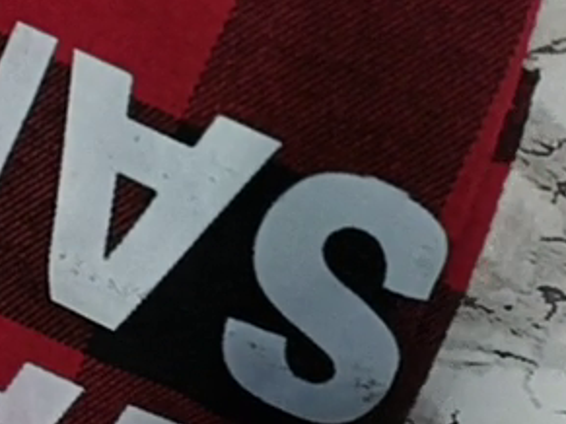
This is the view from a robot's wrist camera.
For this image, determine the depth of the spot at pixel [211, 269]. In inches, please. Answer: 3.6 in
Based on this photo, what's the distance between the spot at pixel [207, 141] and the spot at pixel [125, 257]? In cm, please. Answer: 2.0 cm
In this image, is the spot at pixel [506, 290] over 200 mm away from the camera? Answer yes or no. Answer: no
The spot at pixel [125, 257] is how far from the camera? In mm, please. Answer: 92 mm
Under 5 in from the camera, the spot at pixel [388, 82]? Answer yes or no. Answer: yes
